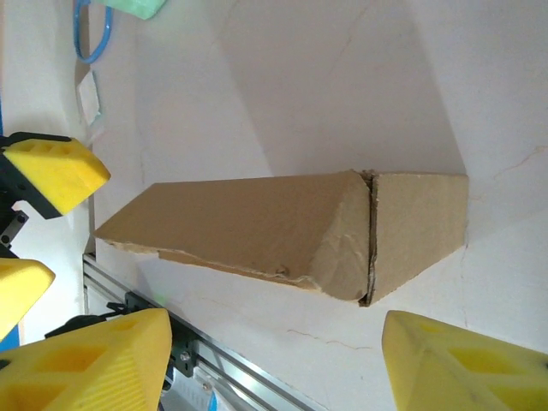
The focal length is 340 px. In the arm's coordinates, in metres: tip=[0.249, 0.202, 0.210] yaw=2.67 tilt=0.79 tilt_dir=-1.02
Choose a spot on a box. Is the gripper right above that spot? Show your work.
Box: at (258, 226)
Spot straight below the gripper: (454, 234)
Error right in the picture ≈ -0.027 m
Error up in the picture ≈ 0.023 m
Picture right, in the arm's axes = (cos(yaw), sin(yaw)) = (cos(2.67), sin(2.67)) = (-0.891, 0.454)
Picture up, in the arm's axes = (-sin(yaw), cos(yaw)) = (-0.454, -0.891)
Move = error right × picture right + error up × picture up = -0.027 × (-0.891, 0.454) + 0.023 × (-0.454, -0.891) = (0.014, -0.033) m
Goal = tip + move = (0.249, 0.202) + (0.014, -0.033) = (0.263, 0.169) m
Distance to move = √(0.014² + (-0.033)²) = 0.036 m
Lined up (within 0.02 m)? 0.036 ≥ 0.02, so no
